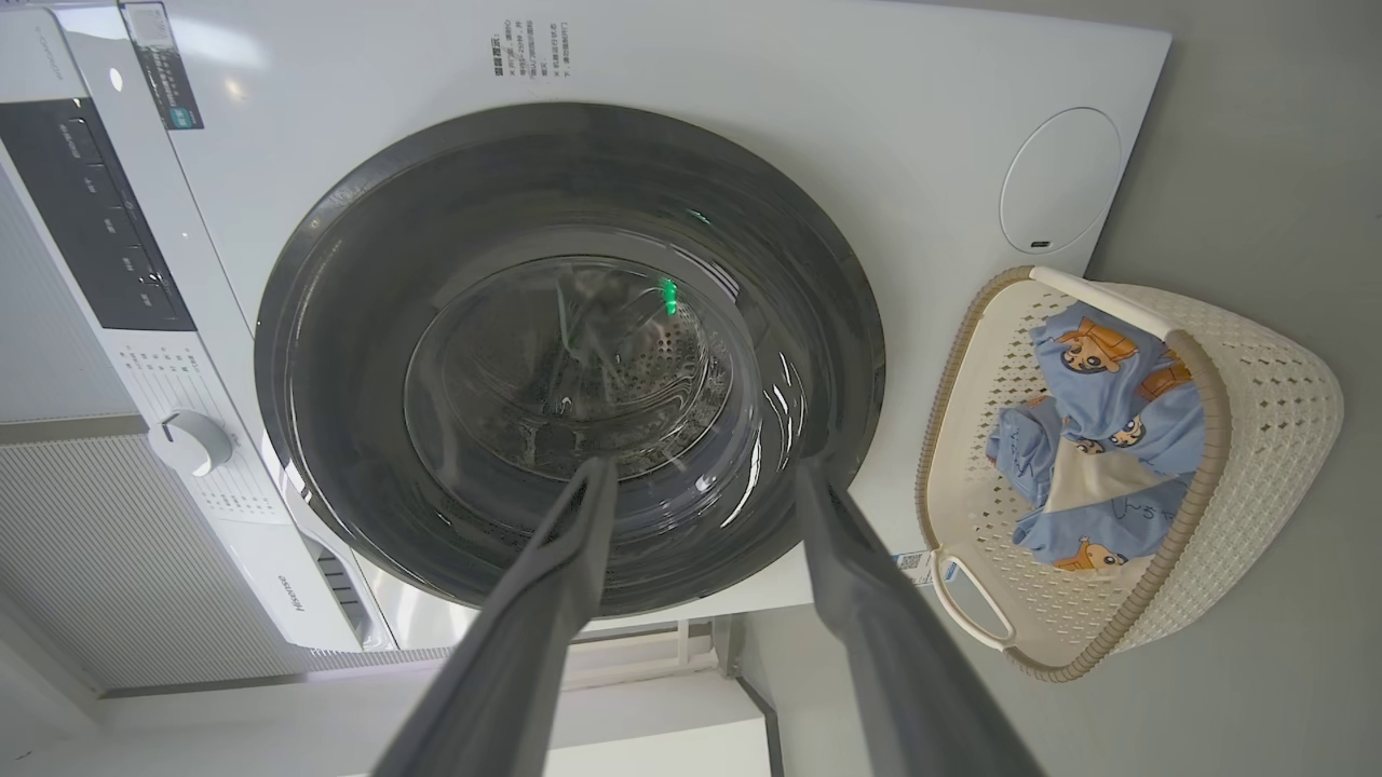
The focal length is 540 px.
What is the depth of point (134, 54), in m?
0.28
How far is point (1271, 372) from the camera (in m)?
0.29
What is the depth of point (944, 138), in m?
0.38
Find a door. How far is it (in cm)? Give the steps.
Pixel: (324, 356)
Edge pixels: (256, 331), (882, 384)
Size in the image = sqrt((882 - 256)**2 + (384 - 331)**2) = 628 px
Actual size ~ 44.7 cm
Distance = focal length * actual size / size in the image = 540 * 44.7 / 628 = 38.4 cm
